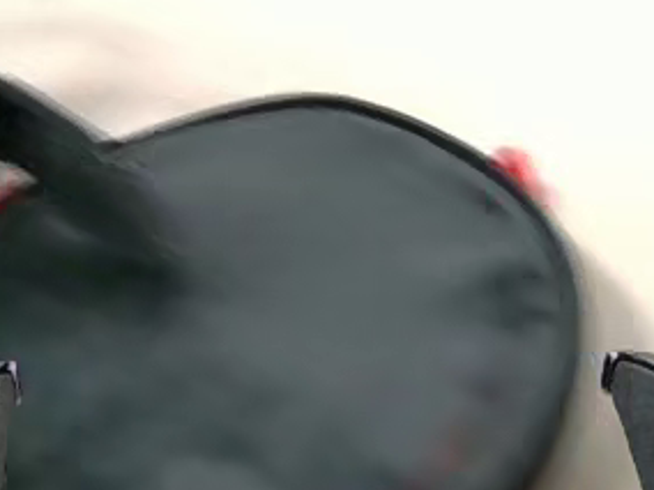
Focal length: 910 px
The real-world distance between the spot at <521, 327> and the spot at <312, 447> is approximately 5 centimeters.
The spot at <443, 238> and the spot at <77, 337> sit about 9 centimeters from each other.
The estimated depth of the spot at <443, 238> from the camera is 22 centimeters.
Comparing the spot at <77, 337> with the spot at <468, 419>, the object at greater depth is the spot at <77, 337>.
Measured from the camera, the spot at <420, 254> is 22 centimeters away.
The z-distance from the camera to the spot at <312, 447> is 18 centimeters.
